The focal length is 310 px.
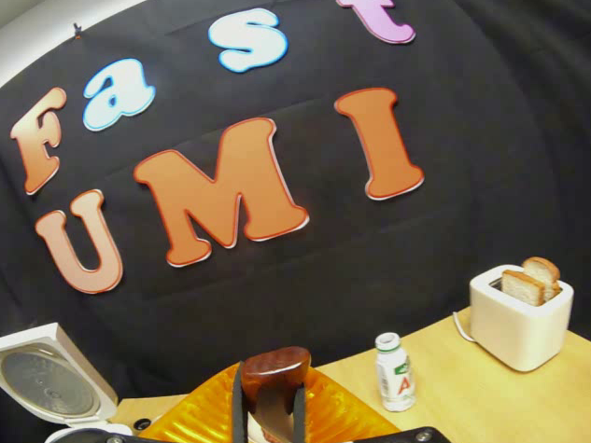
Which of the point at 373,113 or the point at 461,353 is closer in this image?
the point at 461,353

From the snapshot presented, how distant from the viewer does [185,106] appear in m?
0.677

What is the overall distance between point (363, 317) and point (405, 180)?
0.411 metres

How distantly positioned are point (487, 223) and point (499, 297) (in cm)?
39.6

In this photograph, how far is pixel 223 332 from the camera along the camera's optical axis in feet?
2.390

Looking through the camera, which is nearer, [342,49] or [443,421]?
[443,421]

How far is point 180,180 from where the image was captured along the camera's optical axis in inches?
26.93

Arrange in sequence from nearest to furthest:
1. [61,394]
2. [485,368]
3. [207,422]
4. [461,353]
[207,422] → [61,394] → [485,368] → [461,353]

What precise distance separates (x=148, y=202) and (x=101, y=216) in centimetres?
16.5

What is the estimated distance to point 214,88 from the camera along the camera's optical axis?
2.220 ft

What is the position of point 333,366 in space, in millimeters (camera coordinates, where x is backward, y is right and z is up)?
(-640, 100, -392)

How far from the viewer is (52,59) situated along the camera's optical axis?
0.631 meters

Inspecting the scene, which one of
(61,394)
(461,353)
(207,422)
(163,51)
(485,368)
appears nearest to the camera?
(207,422)

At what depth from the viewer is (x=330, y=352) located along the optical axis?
2.439 ft

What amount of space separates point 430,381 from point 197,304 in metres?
0.590

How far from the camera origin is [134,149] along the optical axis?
68.1 cm

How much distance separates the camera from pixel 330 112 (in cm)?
69.6

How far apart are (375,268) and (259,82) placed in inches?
23.75

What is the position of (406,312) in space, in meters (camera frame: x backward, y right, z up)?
(-0.746, 0.308, -0.277)

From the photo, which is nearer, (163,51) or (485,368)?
(485,368)

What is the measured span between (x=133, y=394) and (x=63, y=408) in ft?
1.916

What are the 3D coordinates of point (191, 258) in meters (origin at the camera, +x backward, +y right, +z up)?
(-0.706, -0.255, -0.104)

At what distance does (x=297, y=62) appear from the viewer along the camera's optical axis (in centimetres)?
68.1
